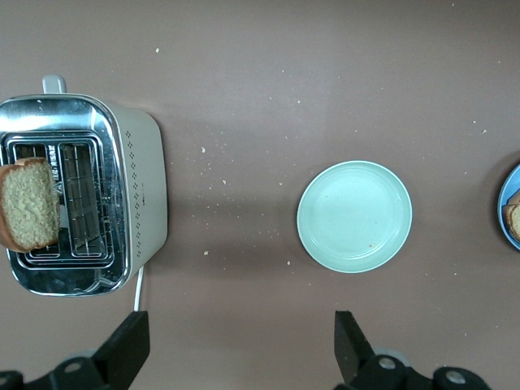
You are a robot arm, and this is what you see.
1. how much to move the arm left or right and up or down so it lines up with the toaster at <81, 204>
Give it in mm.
216 millimetres to the left; 35 millimetres up
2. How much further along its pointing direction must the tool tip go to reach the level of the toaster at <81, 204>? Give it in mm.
approx. 230 millimetres
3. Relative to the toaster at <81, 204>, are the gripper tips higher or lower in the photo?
lower
